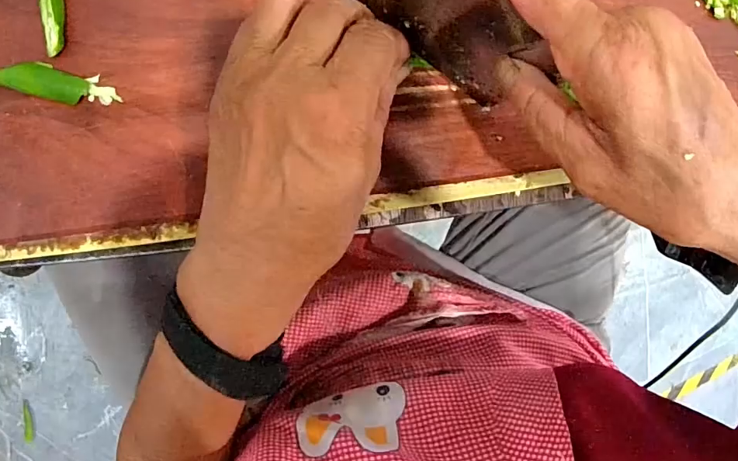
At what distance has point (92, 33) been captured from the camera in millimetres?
208

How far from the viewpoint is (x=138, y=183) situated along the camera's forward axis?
216 millimetres

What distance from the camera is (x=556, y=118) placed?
0.154 m

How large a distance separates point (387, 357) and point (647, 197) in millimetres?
230

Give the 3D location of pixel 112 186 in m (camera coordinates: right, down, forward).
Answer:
(-0.128, -0.019, 0.214)

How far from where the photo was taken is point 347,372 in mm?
325

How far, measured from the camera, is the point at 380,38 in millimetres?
172

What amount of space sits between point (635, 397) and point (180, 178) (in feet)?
0.930

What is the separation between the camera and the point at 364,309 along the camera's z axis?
0.358 meters

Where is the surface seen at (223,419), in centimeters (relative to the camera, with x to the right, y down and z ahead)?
(-7.5, 9.9, 22.7)

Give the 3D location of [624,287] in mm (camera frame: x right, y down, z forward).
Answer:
(665, 162, 1121)

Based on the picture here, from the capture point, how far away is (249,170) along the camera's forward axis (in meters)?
0.174

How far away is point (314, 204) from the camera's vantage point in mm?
174

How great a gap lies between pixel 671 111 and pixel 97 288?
34.8 cm

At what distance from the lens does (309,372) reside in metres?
0.338
